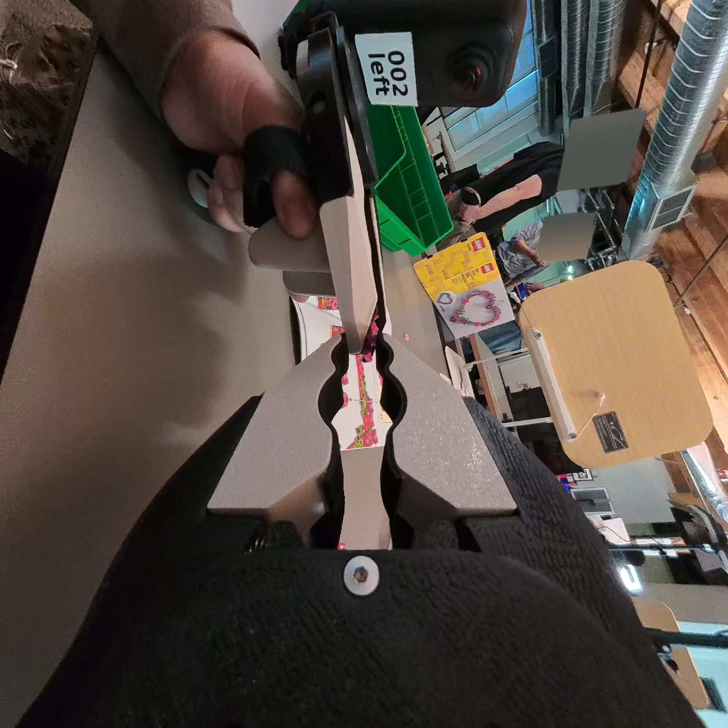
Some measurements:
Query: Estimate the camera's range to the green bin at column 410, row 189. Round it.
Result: ~51 centimetres.
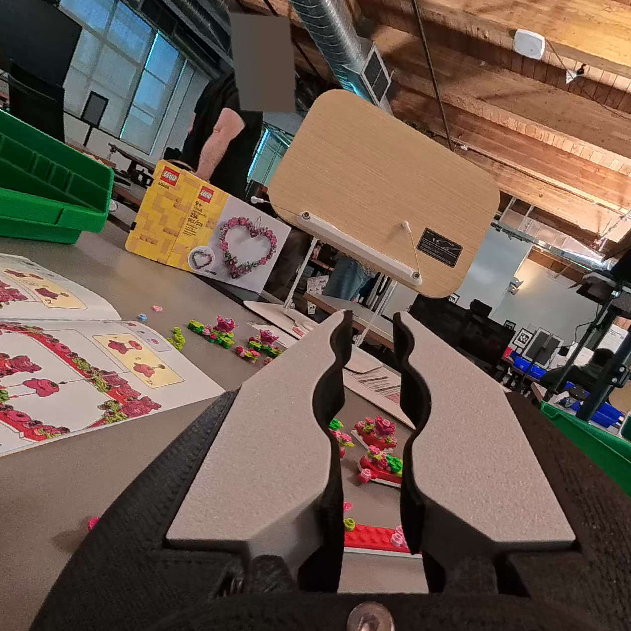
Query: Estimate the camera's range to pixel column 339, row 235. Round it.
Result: ~62 centimetres.
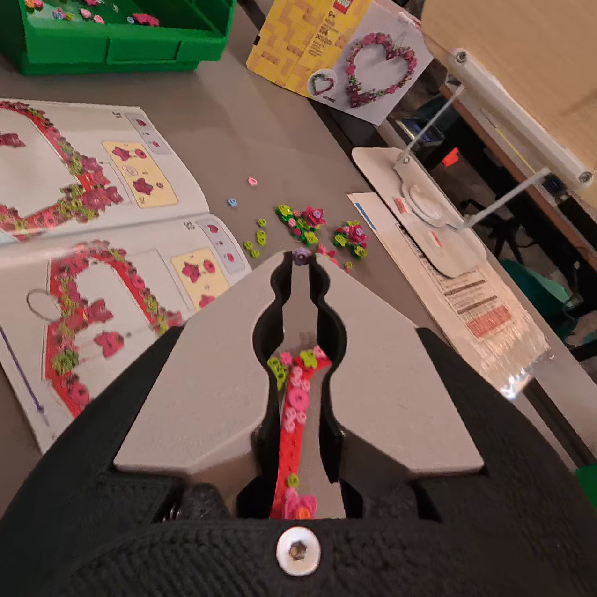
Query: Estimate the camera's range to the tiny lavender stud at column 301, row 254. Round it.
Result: ~15 centimetres.
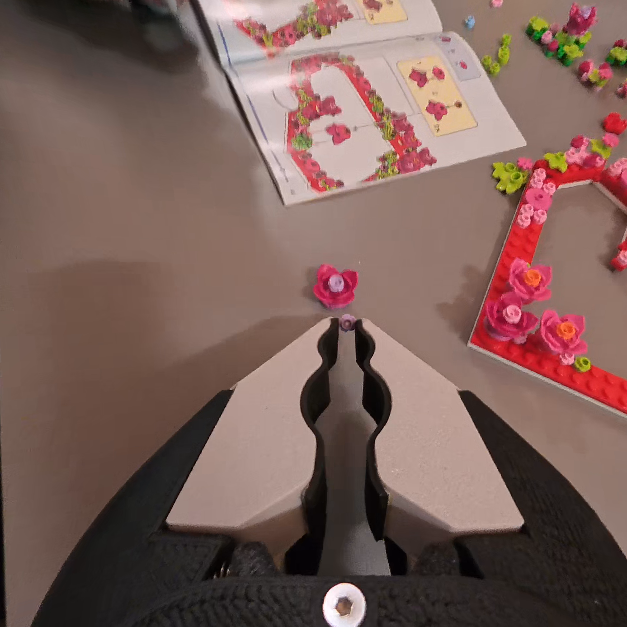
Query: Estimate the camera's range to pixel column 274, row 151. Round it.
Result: ~23 centimetres.
